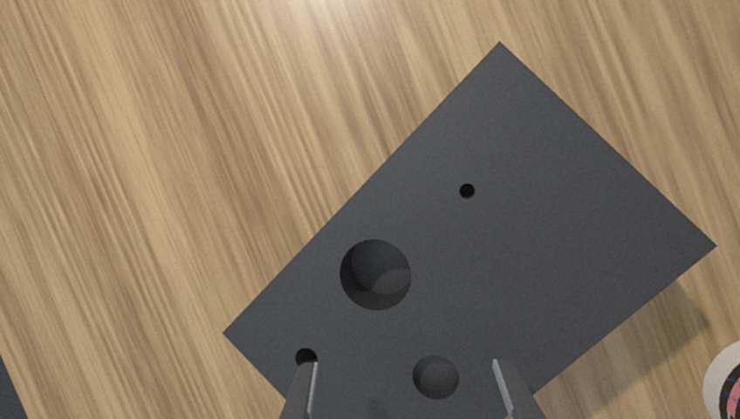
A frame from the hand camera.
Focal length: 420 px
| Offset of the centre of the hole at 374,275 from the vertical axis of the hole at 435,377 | 55mm |
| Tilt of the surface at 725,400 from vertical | 0 degrees |
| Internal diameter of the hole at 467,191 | 7mm |
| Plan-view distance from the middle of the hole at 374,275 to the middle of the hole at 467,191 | 57mm |
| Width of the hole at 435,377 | 22mm |
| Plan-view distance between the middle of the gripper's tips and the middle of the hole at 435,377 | 26mm |
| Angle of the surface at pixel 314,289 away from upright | 90 degrees |
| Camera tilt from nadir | 12 degrees |
